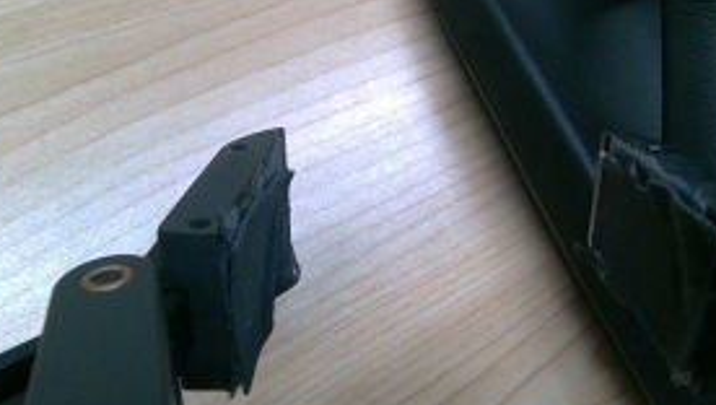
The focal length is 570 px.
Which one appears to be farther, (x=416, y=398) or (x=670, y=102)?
(x=416, y=398)

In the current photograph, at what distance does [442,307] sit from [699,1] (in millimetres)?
94

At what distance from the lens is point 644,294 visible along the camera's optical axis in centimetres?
8.6

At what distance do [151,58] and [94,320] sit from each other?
98 millimetres

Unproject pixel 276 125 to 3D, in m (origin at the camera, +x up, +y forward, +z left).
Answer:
(0.020, 0.146, 0.021)

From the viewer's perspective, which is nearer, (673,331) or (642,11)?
(673,331)

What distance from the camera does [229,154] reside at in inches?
3.63

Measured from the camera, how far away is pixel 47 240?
12.7cm

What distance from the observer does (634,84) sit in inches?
6.47

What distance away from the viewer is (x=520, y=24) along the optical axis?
0.488ft

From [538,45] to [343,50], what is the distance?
5.4 cm

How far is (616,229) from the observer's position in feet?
0.307

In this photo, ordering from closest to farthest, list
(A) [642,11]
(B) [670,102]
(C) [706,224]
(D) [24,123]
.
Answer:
(C) [706,224] < (B) [670,102] < (D) [24,123] < (A) [642,11]

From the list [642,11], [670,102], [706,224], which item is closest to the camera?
[706,224]

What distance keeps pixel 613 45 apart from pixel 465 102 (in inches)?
2.01

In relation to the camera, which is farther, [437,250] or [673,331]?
[437,250]

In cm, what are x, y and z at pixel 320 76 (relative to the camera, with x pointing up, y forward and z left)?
(3.5, 15.3, 1.0)

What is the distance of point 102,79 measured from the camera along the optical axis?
140 millimetres

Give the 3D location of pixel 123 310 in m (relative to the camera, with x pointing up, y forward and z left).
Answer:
(-0.012, 0.065, 0.026)

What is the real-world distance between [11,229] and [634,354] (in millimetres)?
142

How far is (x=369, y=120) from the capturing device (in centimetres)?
15.2

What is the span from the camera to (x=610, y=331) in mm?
138
